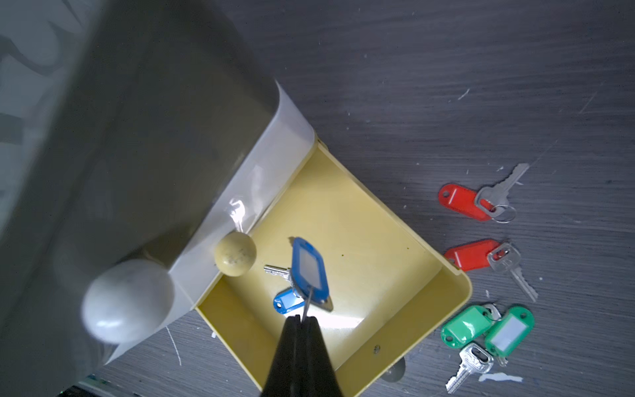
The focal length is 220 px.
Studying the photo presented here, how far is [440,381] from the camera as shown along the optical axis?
216mm

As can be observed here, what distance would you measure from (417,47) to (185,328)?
1.352ft

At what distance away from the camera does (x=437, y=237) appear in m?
0.213

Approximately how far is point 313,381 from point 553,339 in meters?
0.251

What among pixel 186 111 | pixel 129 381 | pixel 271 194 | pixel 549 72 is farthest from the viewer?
pixel 129 381

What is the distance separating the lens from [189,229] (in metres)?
0.102

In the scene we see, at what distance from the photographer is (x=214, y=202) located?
0.104 m

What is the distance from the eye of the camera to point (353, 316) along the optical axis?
23.6 centimetres

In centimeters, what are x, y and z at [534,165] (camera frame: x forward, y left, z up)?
(19.1, -19.6, 2.8)

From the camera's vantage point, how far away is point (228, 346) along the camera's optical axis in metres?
0.211

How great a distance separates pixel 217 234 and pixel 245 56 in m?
0.088

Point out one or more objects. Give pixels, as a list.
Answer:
- blue-tagged key [309,271]

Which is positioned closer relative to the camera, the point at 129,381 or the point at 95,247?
the point at 95,247

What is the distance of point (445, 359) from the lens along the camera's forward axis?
214 millimetres

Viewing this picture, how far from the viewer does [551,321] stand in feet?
0.625

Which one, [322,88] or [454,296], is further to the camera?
[322,88]

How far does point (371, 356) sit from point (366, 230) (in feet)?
0.356

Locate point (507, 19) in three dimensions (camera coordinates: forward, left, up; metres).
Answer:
(0.194, -0.175, 0.147)
